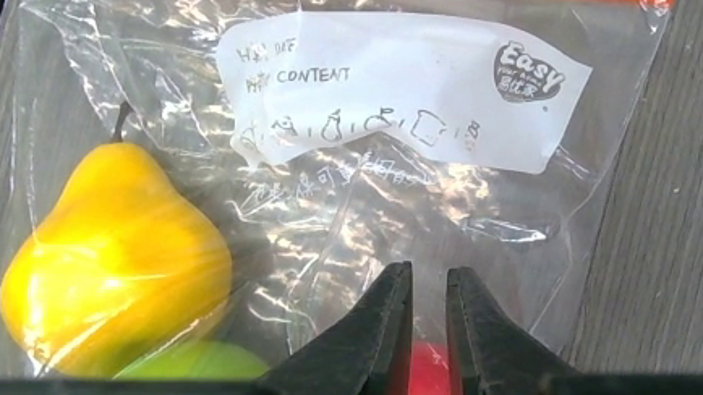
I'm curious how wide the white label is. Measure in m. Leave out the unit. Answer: 0.043
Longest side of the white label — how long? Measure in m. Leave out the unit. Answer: 0.124
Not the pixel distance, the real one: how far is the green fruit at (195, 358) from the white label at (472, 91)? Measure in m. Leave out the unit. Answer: 0.133
